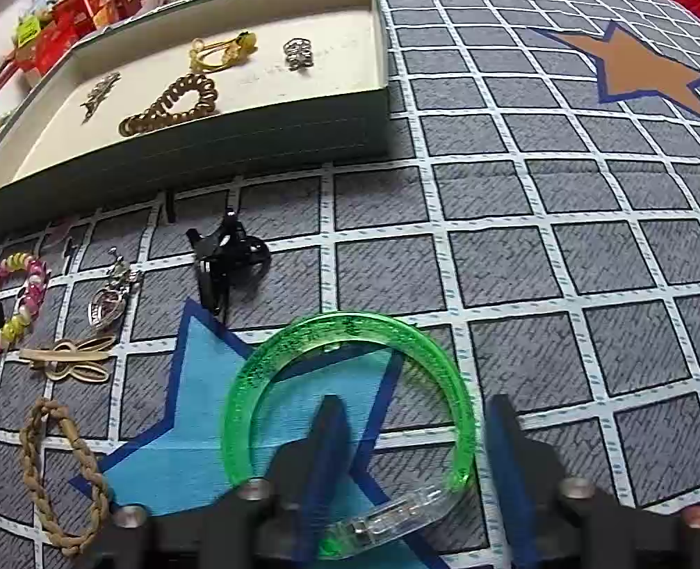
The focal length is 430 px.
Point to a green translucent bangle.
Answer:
[348, 405]

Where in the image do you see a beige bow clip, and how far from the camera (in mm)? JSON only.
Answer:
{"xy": [69, 359], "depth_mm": 155}

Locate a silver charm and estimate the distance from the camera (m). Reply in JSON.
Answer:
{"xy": [108, 295], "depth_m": 0.165}

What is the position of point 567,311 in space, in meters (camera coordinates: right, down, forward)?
(0.076, 0.009, 0.137)

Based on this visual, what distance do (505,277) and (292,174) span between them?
10.5 cm

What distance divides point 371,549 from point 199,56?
328mm

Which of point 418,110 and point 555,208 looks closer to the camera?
point 555,208

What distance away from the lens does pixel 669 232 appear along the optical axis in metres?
0.149

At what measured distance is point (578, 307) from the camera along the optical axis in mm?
137

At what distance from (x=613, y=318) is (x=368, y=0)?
0.985ft

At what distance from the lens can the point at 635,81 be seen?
215 mm

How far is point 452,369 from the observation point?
12.3 centimetres

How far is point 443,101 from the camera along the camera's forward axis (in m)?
0.210

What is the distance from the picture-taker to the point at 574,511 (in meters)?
0.062

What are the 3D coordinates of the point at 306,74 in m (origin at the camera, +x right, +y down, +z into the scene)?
(-0.030, -0.127, 0.237)

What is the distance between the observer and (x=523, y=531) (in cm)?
6.4

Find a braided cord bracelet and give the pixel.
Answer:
(60, 474)

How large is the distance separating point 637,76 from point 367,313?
10.01 inches

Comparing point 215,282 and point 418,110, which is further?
point 418,110

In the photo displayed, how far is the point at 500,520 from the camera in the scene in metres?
0.105

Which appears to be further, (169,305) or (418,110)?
(418,110)
